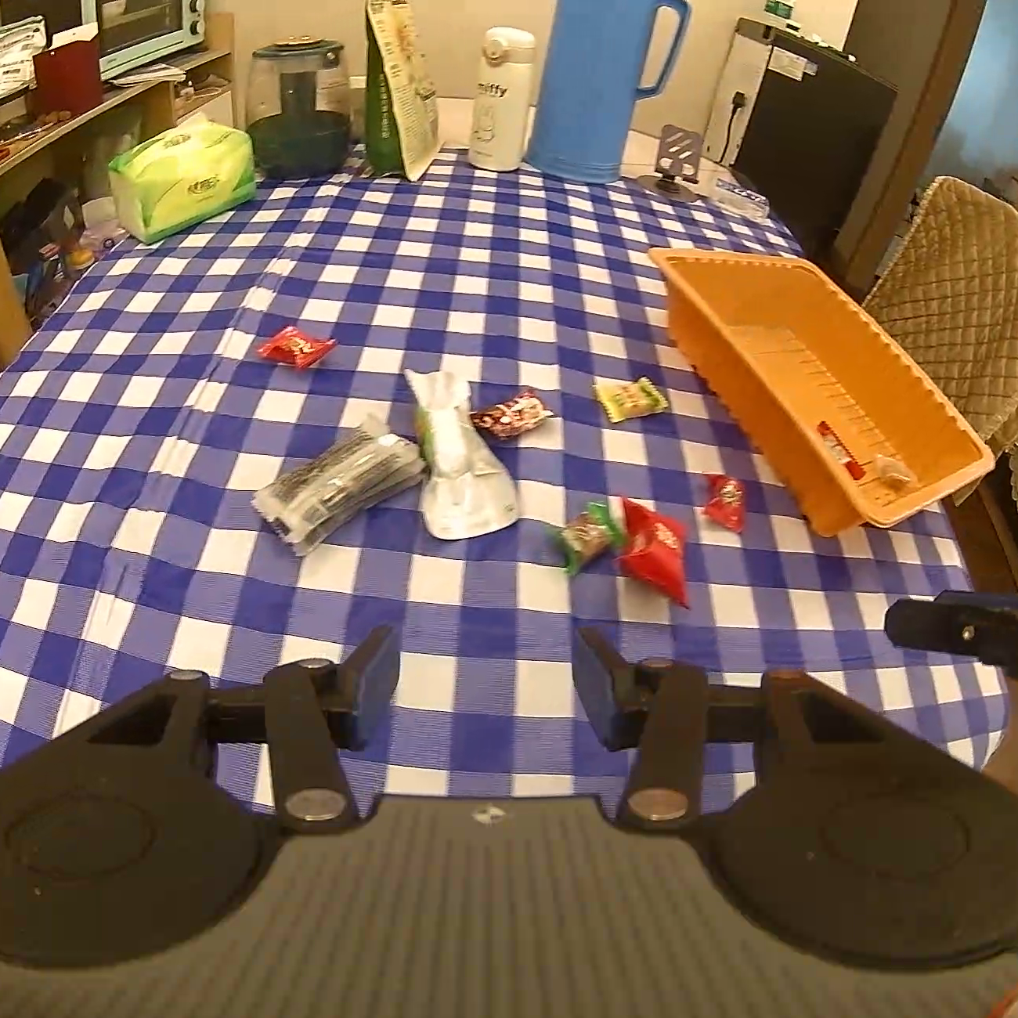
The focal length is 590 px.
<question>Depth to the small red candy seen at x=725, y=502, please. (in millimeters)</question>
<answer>The camera is 337 mm from the small red candy seen at x=725, y=502.</answer>
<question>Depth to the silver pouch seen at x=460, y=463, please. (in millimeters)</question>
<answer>The camera is 321 mm from the silver pouch seen at x=460, y=463.</answer>
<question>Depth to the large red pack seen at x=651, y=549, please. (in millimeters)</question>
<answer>The camera is 287 mm from the large red pack seen at x=651, y=549.</answer>
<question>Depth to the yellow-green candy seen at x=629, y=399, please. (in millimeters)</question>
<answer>The camera is 387 mm from the yellow-green candy seen at x=629, y=399.</answer>
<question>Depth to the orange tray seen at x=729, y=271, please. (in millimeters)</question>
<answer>The camera is 451 mm from the orange tray seen at x=729, y=271.</answer>
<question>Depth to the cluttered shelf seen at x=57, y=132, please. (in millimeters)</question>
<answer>The camera is 629 mm from the cluttered shelf seen at x=57, y=132.</answer>
